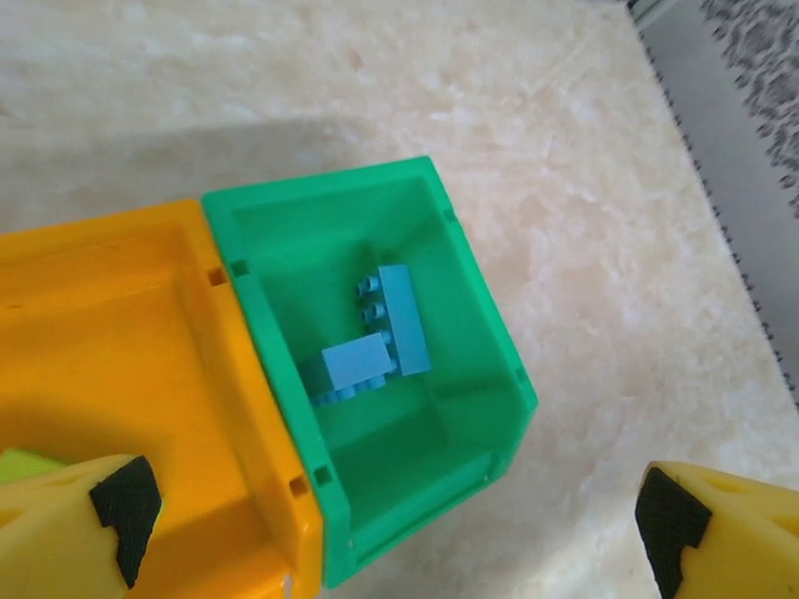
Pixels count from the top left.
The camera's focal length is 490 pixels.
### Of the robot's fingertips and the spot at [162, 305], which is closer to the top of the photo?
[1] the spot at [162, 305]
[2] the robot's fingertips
[1]

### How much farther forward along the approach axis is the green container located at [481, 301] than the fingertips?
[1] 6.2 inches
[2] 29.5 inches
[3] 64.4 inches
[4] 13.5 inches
[1]

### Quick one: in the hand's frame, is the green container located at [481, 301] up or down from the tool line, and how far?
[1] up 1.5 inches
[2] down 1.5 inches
[2]

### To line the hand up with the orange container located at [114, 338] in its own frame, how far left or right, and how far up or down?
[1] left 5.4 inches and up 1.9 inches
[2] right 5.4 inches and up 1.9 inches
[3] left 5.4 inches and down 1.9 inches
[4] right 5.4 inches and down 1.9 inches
[3]

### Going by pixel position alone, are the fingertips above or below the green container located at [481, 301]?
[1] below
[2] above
[1]

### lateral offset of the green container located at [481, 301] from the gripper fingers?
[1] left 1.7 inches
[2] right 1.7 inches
[2]

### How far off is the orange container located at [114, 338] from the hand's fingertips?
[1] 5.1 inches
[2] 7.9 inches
[2]

